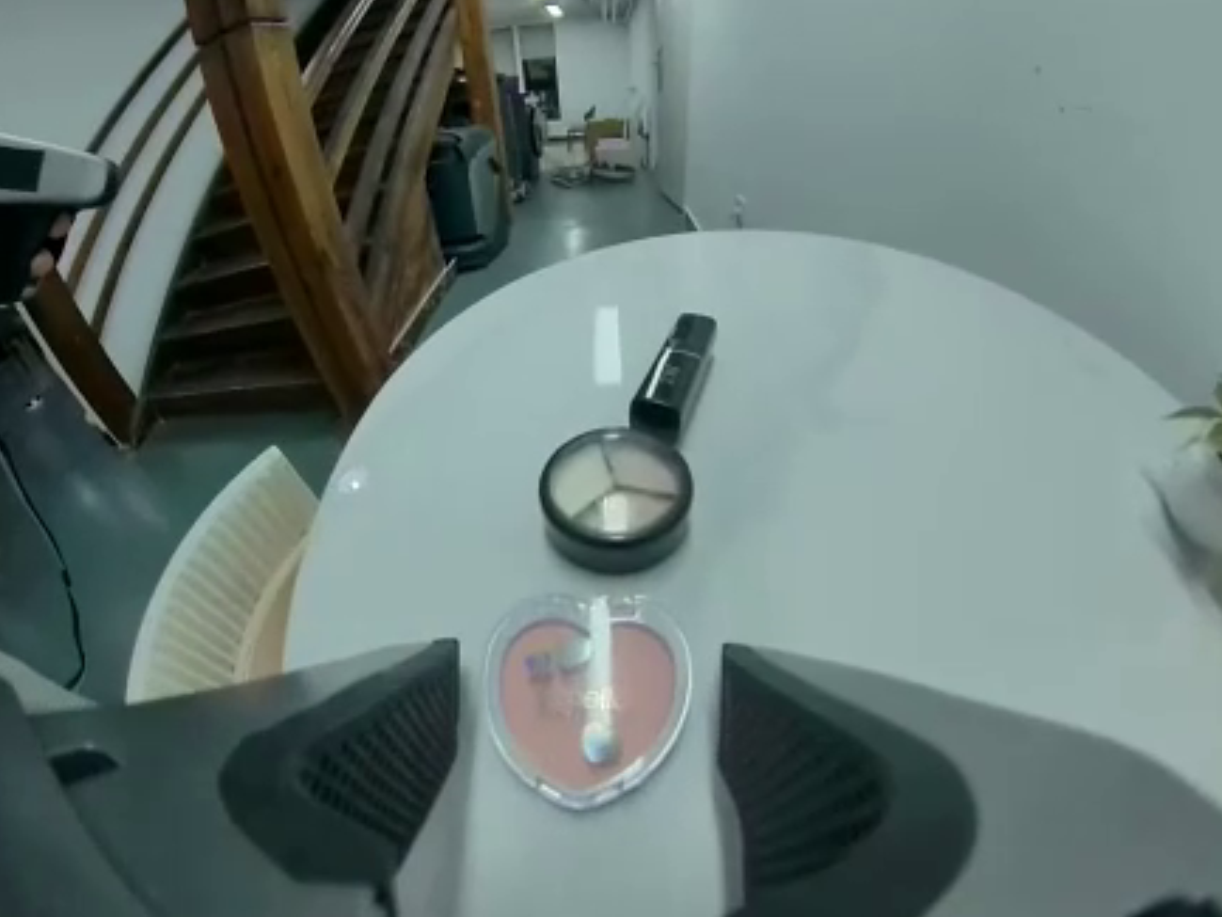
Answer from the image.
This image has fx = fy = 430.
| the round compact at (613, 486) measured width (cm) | 4.6 |
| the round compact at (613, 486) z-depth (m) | 0.135 |
